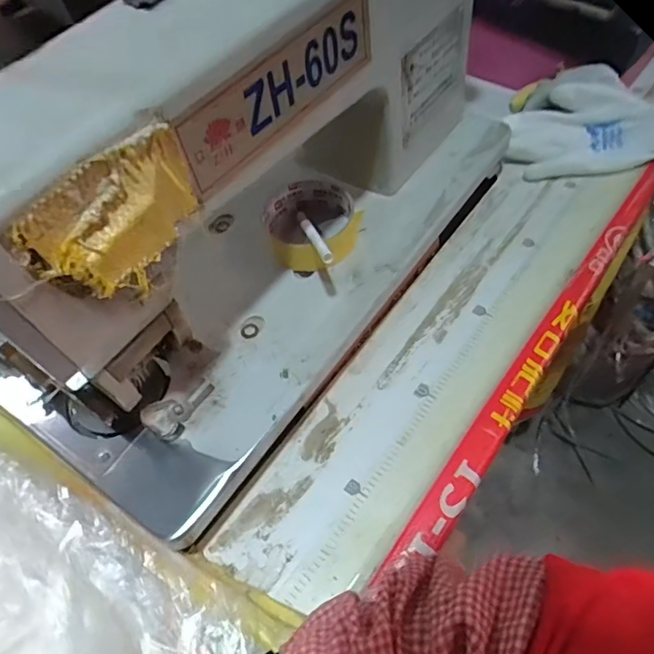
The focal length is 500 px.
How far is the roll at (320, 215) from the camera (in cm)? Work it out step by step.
Edges: (264, 219), (362, 219)
Actual span ~ 8.7 cm
Apparent span = 362 - 264 = 98 px
Depth = focal length * actual span / apparent span = 500 * 8.7 / 98 = 44.4 cm
